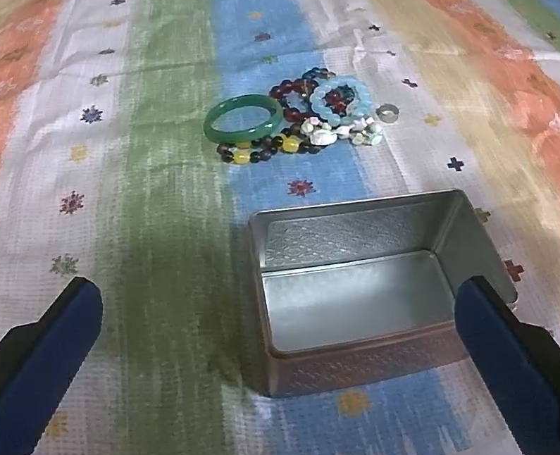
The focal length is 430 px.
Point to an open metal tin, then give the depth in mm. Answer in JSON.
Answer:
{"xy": [376, 282], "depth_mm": 303}

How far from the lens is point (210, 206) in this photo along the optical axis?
33.6 centimetres

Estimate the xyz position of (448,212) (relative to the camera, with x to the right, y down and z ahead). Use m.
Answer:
(0.115, -0.008, 0.282)

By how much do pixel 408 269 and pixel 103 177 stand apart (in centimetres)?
25.7

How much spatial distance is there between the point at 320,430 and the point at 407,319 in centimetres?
9.8

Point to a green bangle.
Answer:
[245, 119]

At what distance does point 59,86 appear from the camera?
0.413 meters

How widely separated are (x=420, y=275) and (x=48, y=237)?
28.4cm

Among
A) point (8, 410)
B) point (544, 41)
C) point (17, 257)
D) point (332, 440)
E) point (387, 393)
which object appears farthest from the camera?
point (544, 41)

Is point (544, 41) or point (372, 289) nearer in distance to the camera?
point (372, 289)

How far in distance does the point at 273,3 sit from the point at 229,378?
478 mm

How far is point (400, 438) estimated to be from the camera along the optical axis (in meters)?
0.232

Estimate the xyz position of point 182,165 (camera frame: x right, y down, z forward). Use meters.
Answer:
(-0.083, -0.051, 0.360)

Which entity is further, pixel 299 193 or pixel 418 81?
pixel 418 81

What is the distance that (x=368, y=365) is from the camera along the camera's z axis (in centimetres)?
23.2

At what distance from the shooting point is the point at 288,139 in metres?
0.377

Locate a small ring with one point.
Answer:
(387, 113)

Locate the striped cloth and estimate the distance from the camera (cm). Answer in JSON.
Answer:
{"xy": [158, 133], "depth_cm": 38.2}

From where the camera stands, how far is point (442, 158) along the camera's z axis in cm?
37.2

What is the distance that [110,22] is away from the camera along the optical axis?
0.489m

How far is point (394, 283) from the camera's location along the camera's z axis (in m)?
0.302
